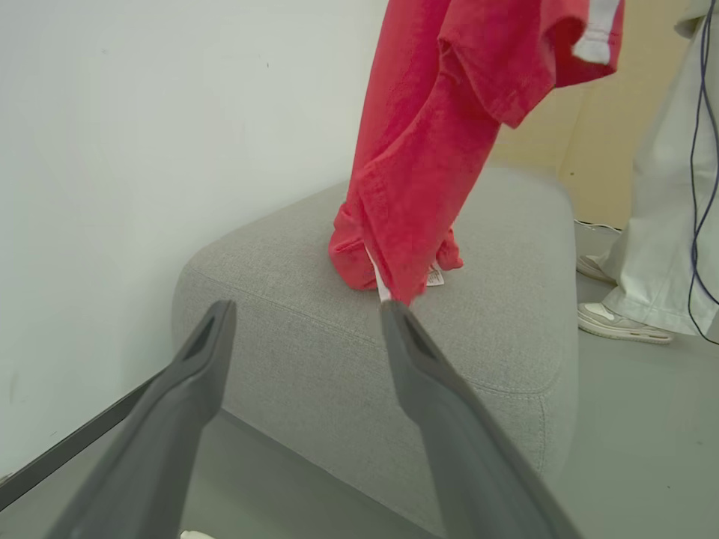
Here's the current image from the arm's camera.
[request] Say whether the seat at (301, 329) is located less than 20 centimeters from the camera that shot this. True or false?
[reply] False.
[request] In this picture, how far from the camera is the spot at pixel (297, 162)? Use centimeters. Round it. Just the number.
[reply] 87
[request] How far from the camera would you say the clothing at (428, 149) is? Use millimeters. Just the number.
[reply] 260
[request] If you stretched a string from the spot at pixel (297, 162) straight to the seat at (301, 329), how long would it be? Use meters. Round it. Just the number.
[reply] 0.56
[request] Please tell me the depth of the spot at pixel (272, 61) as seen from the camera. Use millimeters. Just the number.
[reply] 683
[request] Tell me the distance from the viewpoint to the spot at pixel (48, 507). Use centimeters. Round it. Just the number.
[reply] 47
